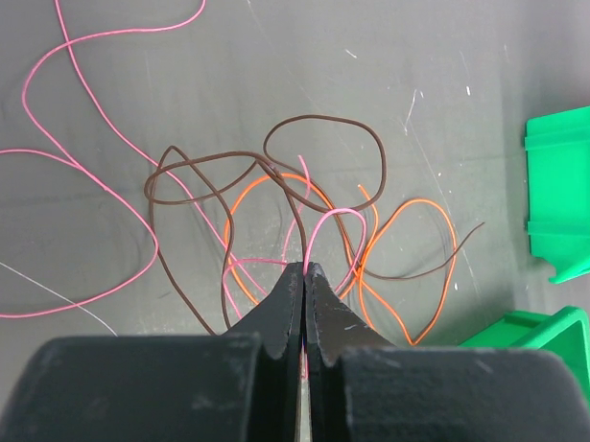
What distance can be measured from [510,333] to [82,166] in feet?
1.22

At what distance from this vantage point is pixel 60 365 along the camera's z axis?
0.03 metres

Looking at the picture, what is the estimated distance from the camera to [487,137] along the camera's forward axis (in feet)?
1.20

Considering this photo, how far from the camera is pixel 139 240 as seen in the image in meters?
0.23

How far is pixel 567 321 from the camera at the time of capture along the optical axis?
1.067 ft

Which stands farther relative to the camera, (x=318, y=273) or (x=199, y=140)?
(x=199, y=140)

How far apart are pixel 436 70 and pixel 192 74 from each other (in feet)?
0.72

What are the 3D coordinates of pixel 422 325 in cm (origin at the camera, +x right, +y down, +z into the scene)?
(11.4, 9.3, 33.0)

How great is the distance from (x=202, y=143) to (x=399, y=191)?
0.547 ft

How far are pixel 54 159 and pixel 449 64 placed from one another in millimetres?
325

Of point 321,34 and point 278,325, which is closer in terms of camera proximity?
point 278,325

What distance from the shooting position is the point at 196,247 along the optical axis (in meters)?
0.24

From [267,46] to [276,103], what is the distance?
3.9 cm

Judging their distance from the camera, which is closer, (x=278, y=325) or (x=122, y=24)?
(x=278, y=325)

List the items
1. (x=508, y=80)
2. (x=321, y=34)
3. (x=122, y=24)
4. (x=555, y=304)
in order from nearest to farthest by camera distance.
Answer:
(x=122, y=24) < (x=321, y=34) < (x=508, y=80) < (x=555, y=304)

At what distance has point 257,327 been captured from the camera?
0.274 ft

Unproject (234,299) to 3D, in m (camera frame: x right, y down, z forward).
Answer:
(-0.040, 0.053, 0.251)

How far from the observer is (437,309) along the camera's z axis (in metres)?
0.34

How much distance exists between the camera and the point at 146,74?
226 mm

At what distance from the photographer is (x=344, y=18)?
0.29 metres

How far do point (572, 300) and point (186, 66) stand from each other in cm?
49.3

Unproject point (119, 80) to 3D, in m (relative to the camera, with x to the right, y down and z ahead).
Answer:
(-0.102, -0.082, 0.219)

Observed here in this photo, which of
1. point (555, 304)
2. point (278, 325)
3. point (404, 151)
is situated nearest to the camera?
point (278, 325)
